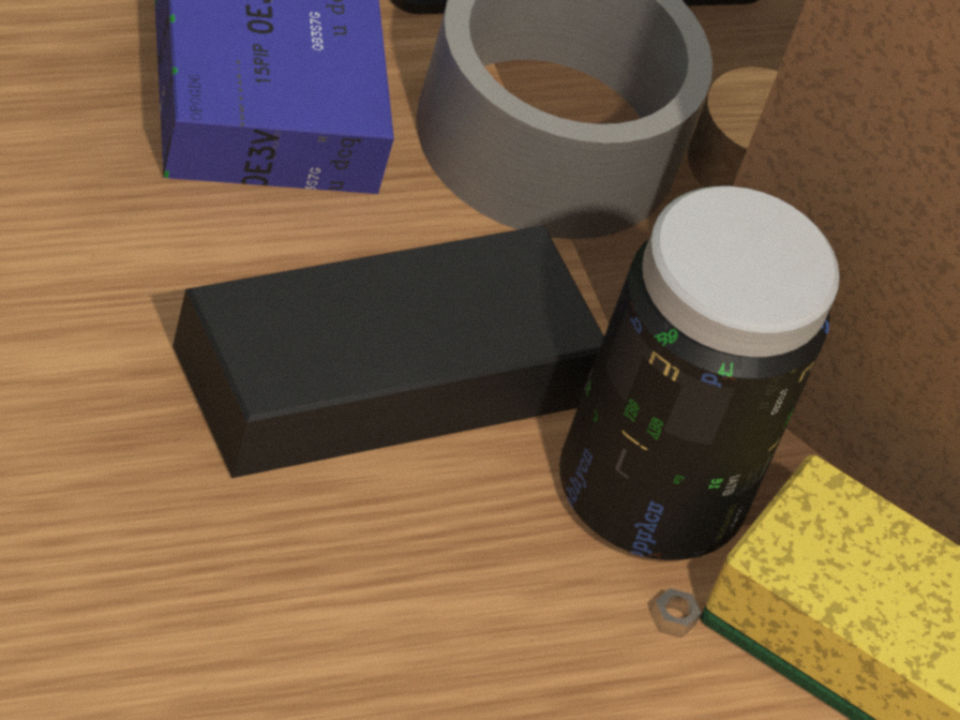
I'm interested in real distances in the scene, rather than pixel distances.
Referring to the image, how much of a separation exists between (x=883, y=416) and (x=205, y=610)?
22.8 centimetres

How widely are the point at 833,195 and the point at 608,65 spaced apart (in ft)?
0.561

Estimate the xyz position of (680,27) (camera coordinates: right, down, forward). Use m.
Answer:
(0.068, -0.113, 1.198)

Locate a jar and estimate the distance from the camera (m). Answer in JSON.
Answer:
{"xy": [698, 372], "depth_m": 1.035}

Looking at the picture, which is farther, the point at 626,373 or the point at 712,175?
the point at 712,175

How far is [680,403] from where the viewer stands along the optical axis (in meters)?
1.046

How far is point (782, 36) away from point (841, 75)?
0.222m

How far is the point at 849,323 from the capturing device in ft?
3.644

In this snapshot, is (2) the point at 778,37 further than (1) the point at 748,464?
Yes

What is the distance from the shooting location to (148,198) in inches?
45.71

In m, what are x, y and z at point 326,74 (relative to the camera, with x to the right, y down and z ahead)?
(-0.051, -0.095, 1.174)

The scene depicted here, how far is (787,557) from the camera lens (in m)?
1.076

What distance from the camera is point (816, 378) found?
1.134m

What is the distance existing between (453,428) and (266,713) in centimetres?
12.8

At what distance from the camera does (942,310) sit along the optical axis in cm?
108.1

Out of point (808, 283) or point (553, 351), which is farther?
point (553, 351)

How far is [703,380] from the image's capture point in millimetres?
1036

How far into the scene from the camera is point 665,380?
1.043m
